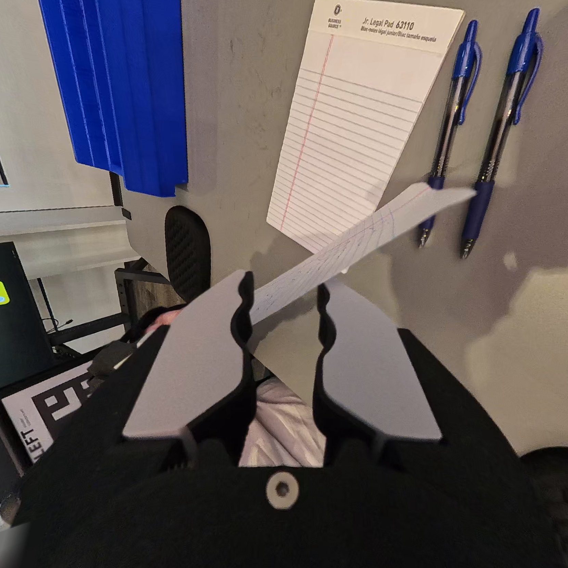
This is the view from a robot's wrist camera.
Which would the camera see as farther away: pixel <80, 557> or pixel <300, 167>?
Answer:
pixel <300, 167>
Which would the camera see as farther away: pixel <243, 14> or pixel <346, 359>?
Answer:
pixel <243, 14>
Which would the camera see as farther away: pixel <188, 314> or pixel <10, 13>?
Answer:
pixel <10, 13>
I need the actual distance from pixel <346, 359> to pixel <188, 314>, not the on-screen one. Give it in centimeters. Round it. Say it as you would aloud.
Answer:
six centimetres
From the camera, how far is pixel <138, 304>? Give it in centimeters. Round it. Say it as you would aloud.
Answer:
three hundred twenty-one centimetres
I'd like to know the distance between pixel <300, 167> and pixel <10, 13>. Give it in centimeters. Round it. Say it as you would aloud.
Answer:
two hundred seventy-eight centimetres
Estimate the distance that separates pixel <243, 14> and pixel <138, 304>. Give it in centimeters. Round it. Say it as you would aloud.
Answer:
three hundred thirty-seven centimetres
